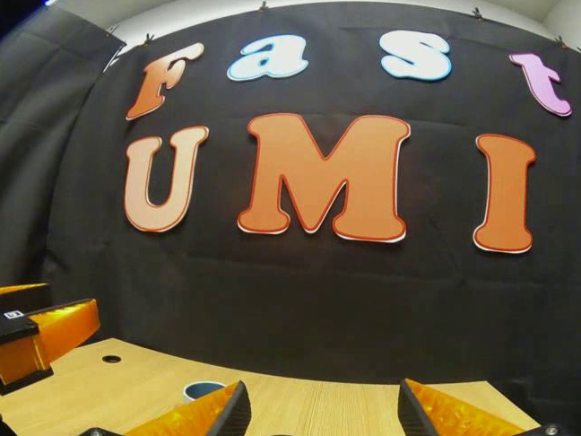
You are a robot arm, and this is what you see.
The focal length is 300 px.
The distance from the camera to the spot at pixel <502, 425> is 6 cm.
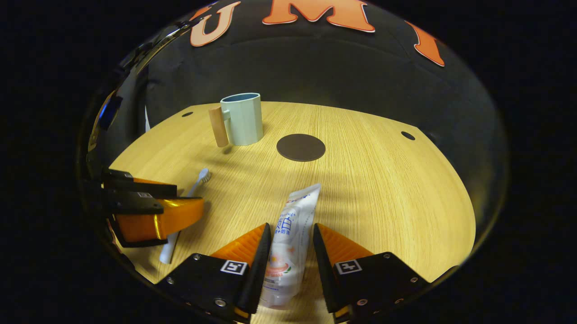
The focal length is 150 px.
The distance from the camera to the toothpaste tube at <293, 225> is 13 cm.
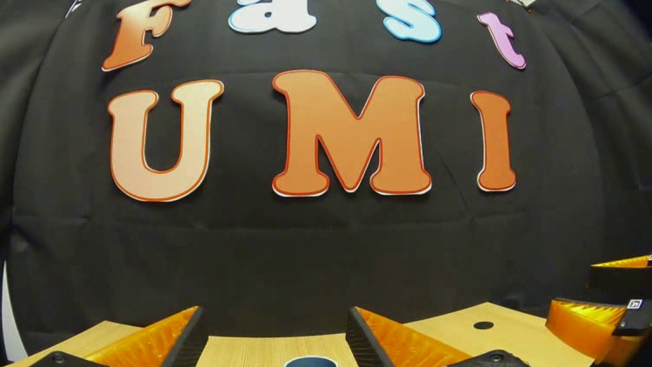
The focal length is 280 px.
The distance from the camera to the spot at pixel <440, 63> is 66 cm.
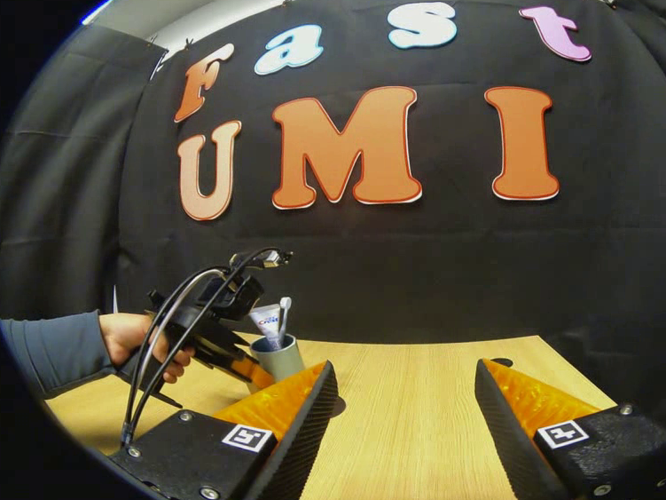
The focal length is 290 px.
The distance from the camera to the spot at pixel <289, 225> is 67 cm.
